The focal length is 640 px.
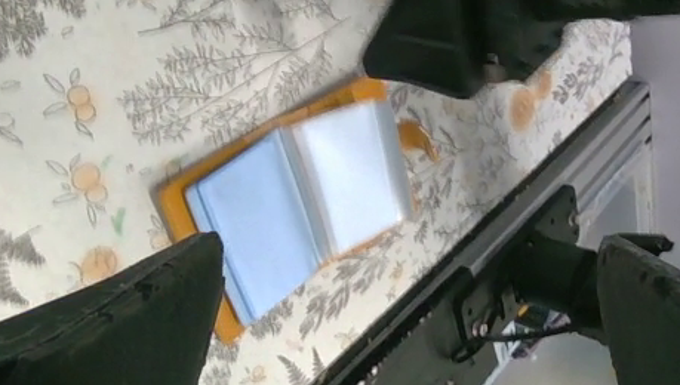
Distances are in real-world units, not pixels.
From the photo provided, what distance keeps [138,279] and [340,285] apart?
322 millimetres

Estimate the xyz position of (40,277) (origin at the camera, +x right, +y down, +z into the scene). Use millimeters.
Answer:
(-131, 37, 300)

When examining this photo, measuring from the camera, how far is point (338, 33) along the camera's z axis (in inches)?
15.40

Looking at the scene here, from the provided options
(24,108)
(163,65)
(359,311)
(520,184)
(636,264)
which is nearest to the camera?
(636,264)

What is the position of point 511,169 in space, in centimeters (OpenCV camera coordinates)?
(15.4, -2.1, 55.7)

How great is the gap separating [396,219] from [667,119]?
504mm

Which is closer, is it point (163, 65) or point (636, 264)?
point (636, 264)

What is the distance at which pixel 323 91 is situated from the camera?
15.39 inches

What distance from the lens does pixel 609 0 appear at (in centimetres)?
22.5

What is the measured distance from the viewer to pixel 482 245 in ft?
1.783

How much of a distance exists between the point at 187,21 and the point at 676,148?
25.87 inches

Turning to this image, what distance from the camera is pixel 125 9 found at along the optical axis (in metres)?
0.301

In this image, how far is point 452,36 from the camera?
26.5 centimetres

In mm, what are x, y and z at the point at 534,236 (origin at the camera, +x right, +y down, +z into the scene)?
(180, 40, 574)

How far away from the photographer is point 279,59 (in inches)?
14.39

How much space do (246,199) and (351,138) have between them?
7.0 centimetres

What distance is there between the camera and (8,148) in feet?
0.922

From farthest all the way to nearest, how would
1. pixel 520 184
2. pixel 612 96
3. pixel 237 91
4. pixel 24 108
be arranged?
pixel 612 96 > pixel 520 184 > pixel 237 91 > pixel 24 108

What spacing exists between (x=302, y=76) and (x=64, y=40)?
0.438 feet

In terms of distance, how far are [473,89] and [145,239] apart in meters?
0.178

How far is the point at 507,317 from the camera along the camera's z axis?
1.879 feet

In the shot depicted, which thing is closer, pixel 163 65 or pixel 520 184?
pixel 163 65
